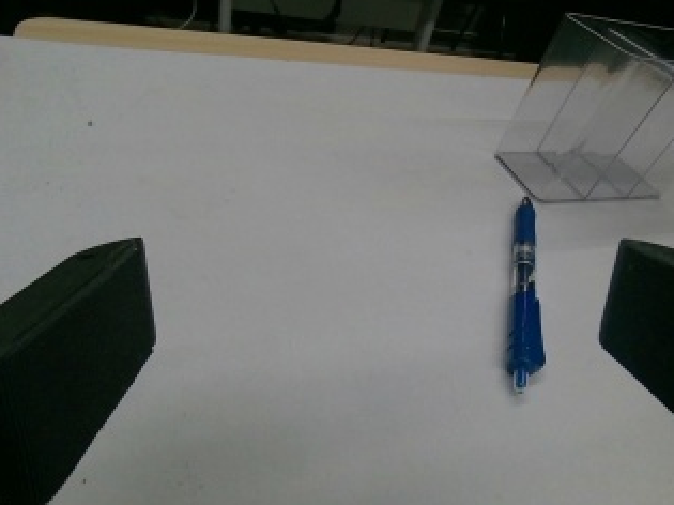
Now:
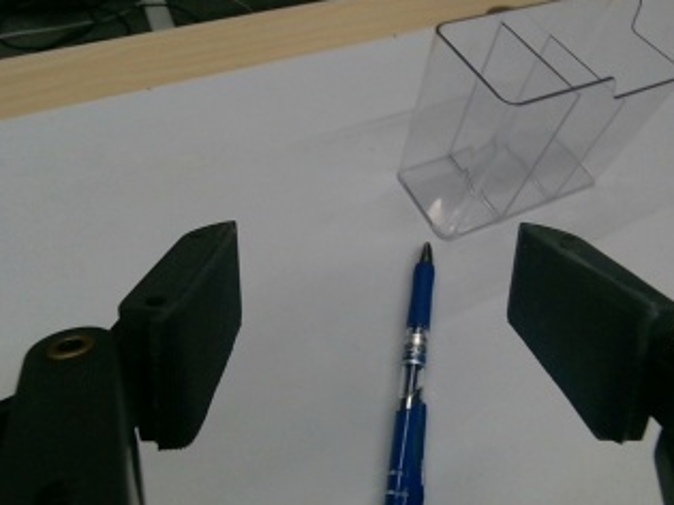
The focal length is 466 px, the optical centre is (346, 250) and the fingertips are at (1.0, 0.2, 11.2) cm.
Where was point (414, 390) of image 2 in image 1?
[527, 281]
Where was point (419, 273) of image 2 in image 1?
[522, 212]
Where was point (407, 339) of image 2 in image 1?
[516, 250]
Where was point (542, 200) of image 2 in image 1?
[616, 195]
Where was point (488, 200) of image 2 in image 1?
[572, 185]
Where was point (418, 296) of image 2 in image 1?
[522, 224]
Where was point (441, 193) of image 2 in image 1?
[533, 173]
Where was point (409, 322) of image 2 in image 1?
[516, 241]
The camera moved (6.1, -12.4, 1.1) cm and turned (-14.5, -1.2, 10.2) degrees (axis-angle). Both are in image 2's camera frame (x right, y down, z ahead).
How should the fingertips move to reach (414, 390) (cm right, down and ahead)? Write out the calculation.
In image 1: (527, 281)
Lens distortion: small
With the camera's turn undone = (527, 281) rotated by (14.5, 1.2, -10.2) degrees = (535, 127)
Shift in y = 127 − 390 = -263 px
Pixels from centre = 127 − 250 = -123 px
Depth = (focal length × move down − pixels from centre × move ahead) / shift = (466 × (-12.4) − (-123) × 1.1) / (-263) = (-5778.4 − (-135.3)) / (-263) = -5643.1 / (-263) = 21.5 cm
Right of the camera = (x − centre x) × depth / focal length = (414 − 346) × 21.5 / 466 = 3.1 cm
Down from the camera = (y − centre y) × depth / focal length = (390 − 250) × 21.5 / 466 = 6.5 cm
From the fingertips = (right, down, depth) − fingertips = (3.1, 6.5, 21.5) − (1.0, 0.2, 11.2) = (2.1, 6.3, 10.3) cm
Between the fingers? no
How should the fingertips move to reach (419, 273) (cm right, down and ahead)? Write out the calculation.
In image 1: (522, 212)
Lens distortion: small
With the camera's turn undone = (522, 212) rotated by (14.5, 1.2, -10.2) degrees = (524, 53)
Shift in y = 53 − 273 = -220 px
Pixels from centre = 53 − 250 = -197 px
Depth = (focal length × move down − pixels from centre × move ahead) / shift = (466 × (-12.4) − (-197) × 1.1) / (-220) = (-5778.4 − (-216.7)) / (-220) = -5561.7 / (-220) = 25.3 cm
Right of the camera = (x − centre x) × depth / focal length = (419 − 346) × 25.3 / 466 = 4.0 cm
Down from the camera = (y − centre y) × depth / focal length = (273 − 250) × 25.3 / 466 = 1.2 cm
From the fingertips = (right, down, depth) − fingertips = (4.0, 1.2, 25.3) − (1.0, 0.2, 11.2) = (3.0, 1.0, 14.1) cm
Between the fingers? no
